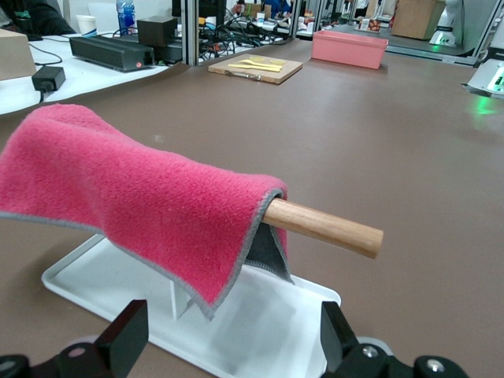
Is the rod @ (323, 227) located at the right of the gripper, in this picture?
(A) No
(B) Yes

(B)

How far is the tray @ (260, 331) in front of your fingers, counting only the gripper's forward direction?
(A) 73.8 cm
(B) 15.4 cm
(C) 33.7 cm
(D) 7.0 cm

(D)

What distance along the pointing axis separates the jaws from the cloth @ (135, 198) in centimetres?

2.1 cm

What planar move lines the claw up with the tray @ (260, 331), no forward motion?
(A) right: 1.5 cm / up: 5.4 cm
(B) right: 1.5 cm / down: 5.4 cm

(B)

Up or down, and how much, to bring the fingers in line with the cloth @ (135, 198) in the wrist camera picture?
(A) down: 5.7 cm
(B) up: 5.7 cm

(B)

Figure out whether the cloth @ (135, 198) lies left or right of the hand.
(A) left
(B) right

(A)

